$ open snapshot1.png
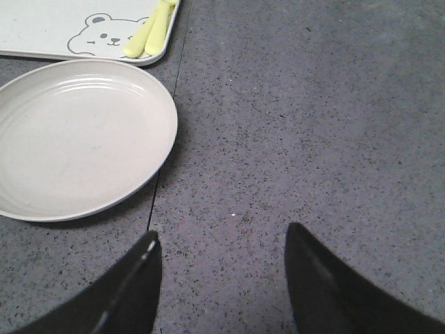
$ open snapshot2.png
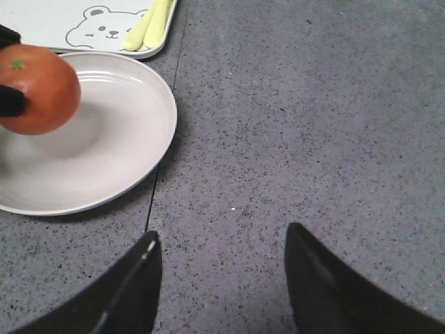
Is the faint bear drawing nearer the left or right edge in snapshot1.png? Left
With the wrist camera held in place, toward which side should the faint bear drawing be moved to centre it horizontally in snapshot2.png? Right
